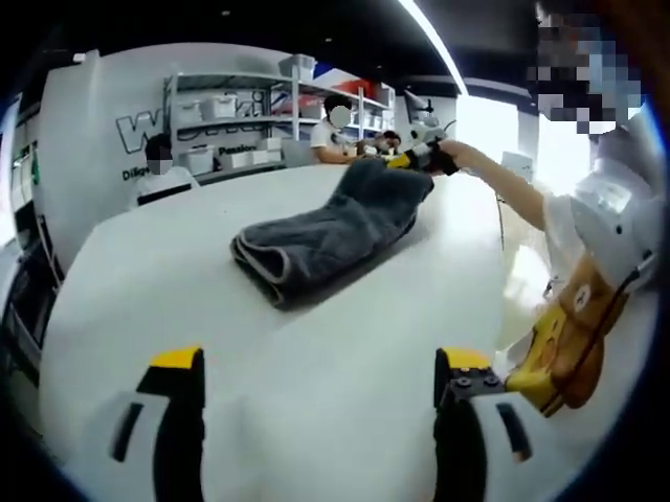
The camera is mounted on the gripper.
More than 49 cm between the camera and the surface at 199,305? No.
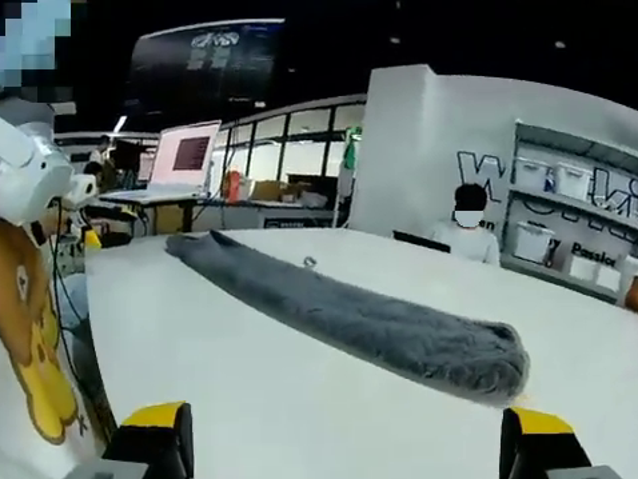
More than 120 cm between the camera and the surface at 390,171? Yes.
